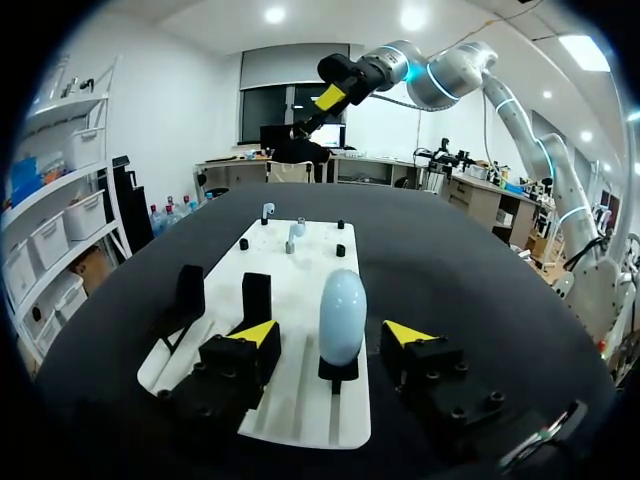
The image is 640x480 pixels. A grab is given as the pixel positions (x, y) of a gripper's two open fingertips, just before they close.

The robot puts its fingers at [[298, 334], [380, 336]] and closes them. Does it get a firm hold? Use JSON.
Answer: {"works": true}

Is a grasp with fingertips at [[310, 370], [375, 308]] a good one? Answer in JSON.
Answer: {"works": true}

